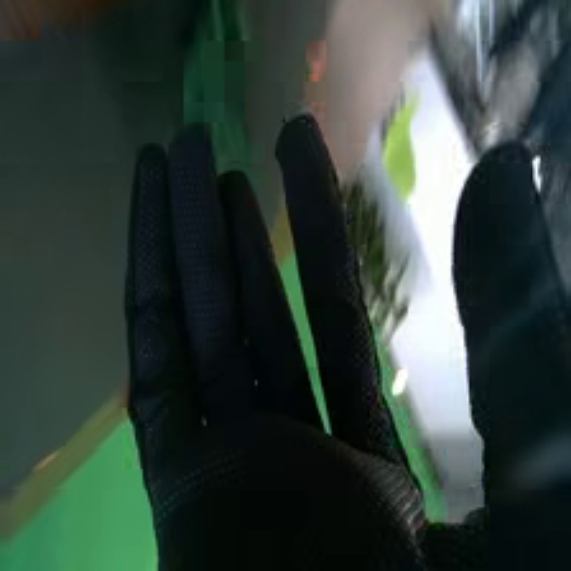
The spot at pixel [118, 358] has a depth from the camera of 30 centimeters.
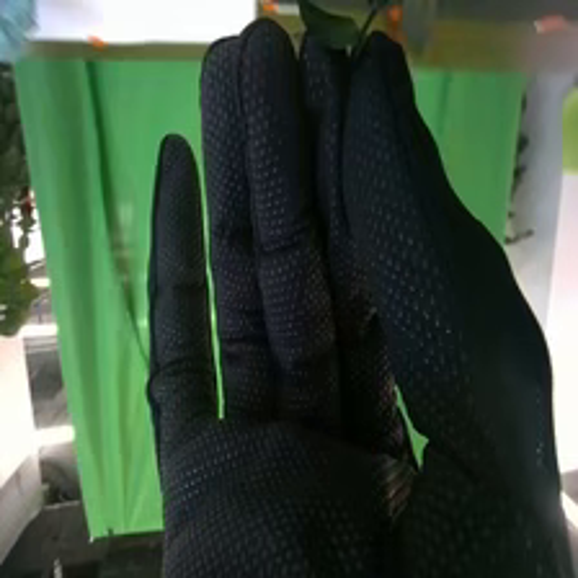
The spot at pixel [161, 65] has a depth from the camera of 114 centimeters.
